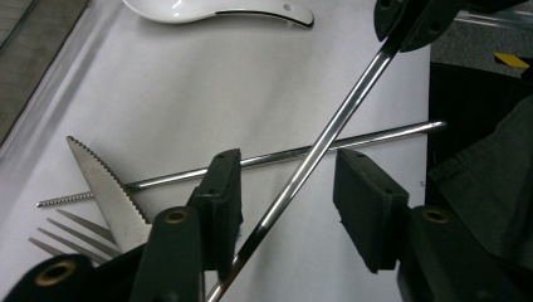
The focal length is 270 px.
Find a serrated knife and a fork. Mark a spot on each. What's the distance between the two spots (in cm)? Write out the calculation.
Serrated knife: at (122, 214), depth ≈ 13.9 cm
Fork: at (109, 251), depth ≈ 14.3 cm
Difference in the image plane ≈ 2.2 cm
Depth difference = 14.3 − 13.9 = 0.4 cm
Straight-line distance = √(difference in the image plane² + depth difference²) = √(2.2² + 0.4²) = 2.2 cm
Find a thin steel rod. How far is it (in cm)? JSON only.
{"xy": [389, 49], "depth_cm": 9.5}
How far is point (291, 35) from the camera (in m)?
0.195
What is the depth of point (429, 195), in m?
0.223
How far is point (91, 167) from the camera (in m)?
0.146
